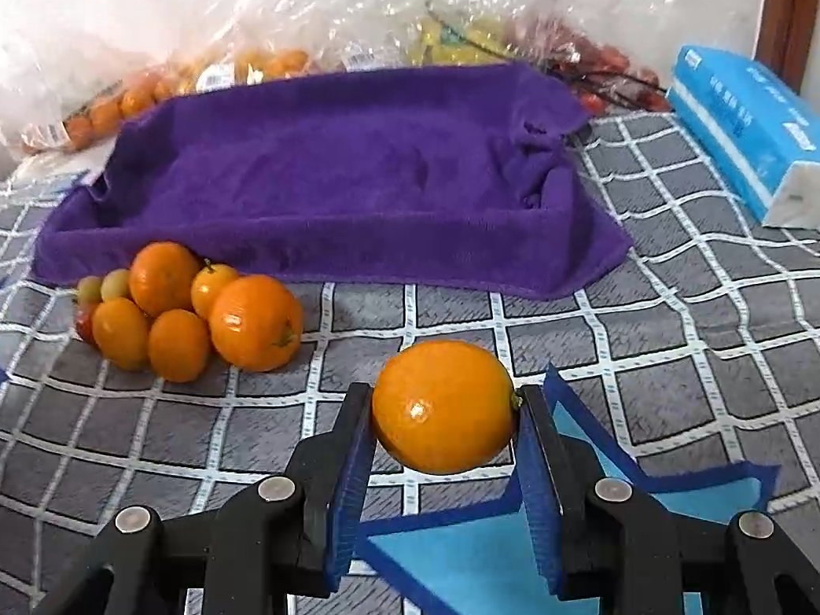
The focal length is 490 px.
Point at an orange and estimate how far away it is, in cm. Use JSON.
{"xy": [444, 406], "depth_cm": 9.9}
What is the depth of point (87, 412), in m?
0.19
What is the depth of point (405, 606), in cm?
13.2
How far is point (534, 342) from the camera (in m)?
0.21
